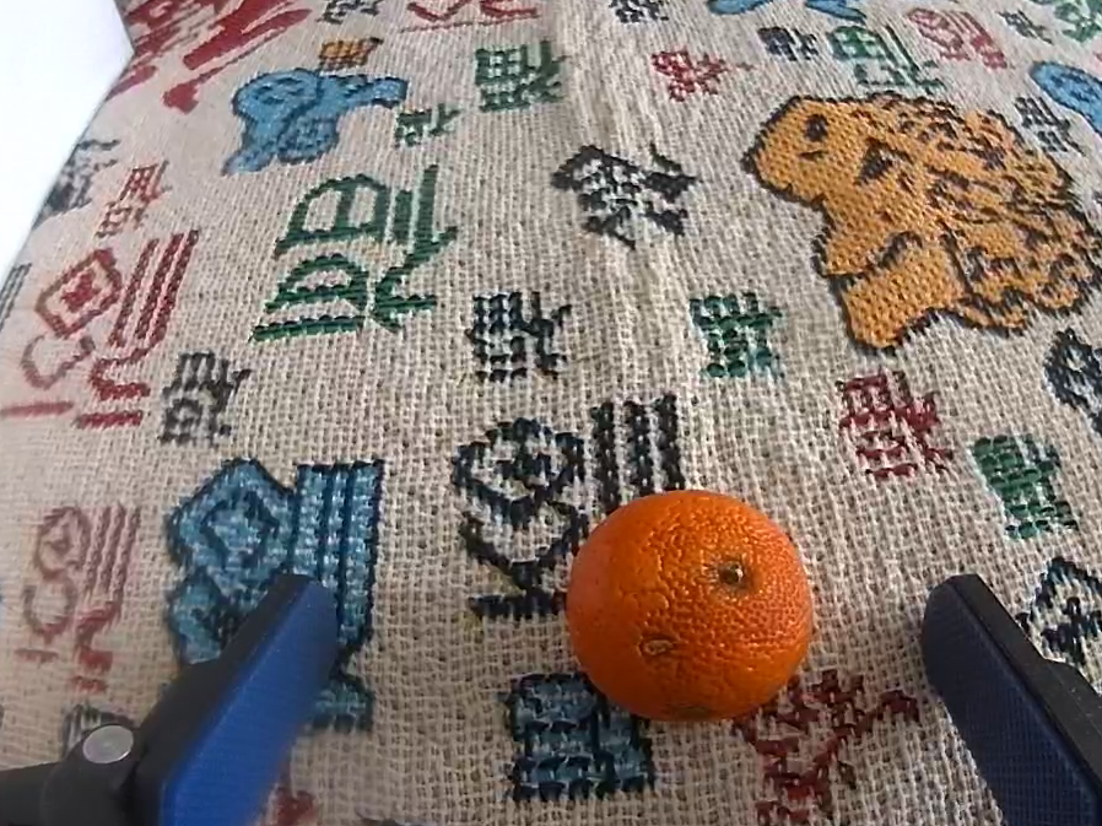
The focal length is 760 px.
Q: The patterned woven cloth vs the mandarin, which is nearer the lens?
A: the mandarin
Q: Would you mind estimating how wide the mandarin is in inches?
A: about 1.3 in
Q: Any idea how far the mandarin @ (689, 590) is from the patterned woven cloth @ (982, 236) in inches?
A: about 4.8 in
